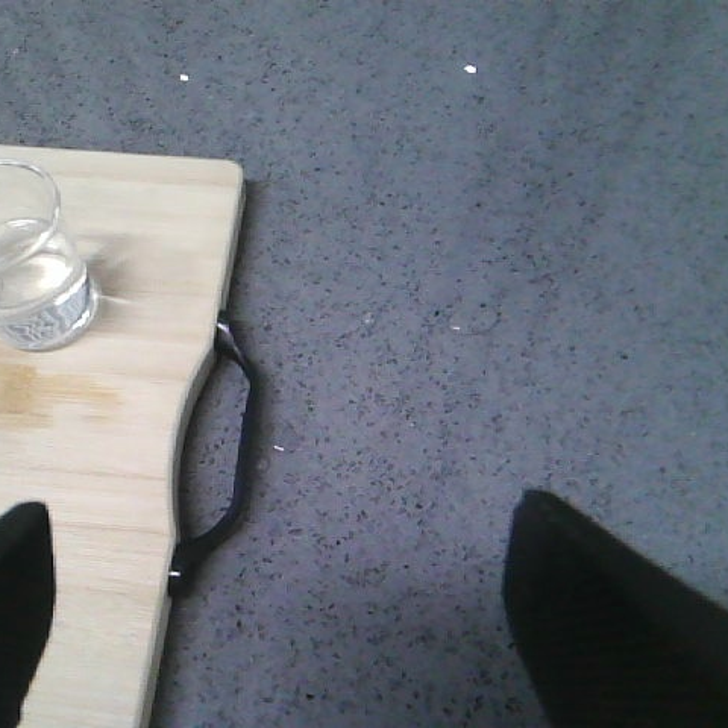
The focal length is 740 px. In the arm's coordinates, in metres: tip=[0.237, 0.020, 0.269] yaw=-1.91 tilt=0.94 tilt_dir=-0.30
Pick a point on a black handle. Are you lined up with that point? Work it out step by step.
Black handle: pixel (190, 552)
Spot straight below the gripper: (326, 698)
Error right in the picture ≈ -0.043 m
Error up in the picture ≈ 0.045 m
Picture right, in the arm's axes = (cos(yaw), sin(yaw)) = (cos(-1.91), sin(-1.91)) = (-0.333, -0.943)
Picture up, in the arm's axes = (-sin(yaw), cos(yaw)) = (0.943, -0.333)
Move = error right * picture right + error up * picture up = -0.043 * (-0.333, -0.943) + 0.045 * (0.943, -0.333) = (0.057, 0.026) m
Goal = tip + move = (0.237, 0.020) + (0.057, 0.026) = (0.294, 0.046) m
Distance to move = sqrt(0.057^2 + 0.026^2) = 0.063 m
Lined up (within 0.02 m)? 0.063 >= 0.02, so no
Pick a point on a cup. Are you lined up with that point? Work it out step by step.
Cup: pixel (8, 266)
Spot straight below the gripper: (326, 698)
Error right in the picture ≈ -0.098 m
Error up in the picture ≈ 0.128 m
Picture right, in the arm's axes = (cos(yaw), sin(yaw)) = (cos(-1.91), sin(-1.91)) = (-0.333, -0.943)
Picture up, in the arm's axes = (-sin(yaw), cos(yaw)) = (0.943, -0.333)
Move = error right * picture right + error up * picture up = -0.098 * (-0.333, -0.943) + 0.128 * (0.943, -0.333) = (0.153, 0.050) m
Goal = tip + move = (0.237, 0.020) + (0.153, 0.050) = (0.390, 0.070) m
Distance to move = sqrt(0.153^2 + 0.050^2) = 0.161 m
Lined up (within 0.02 m)? 0.161 >= 0.02, so no
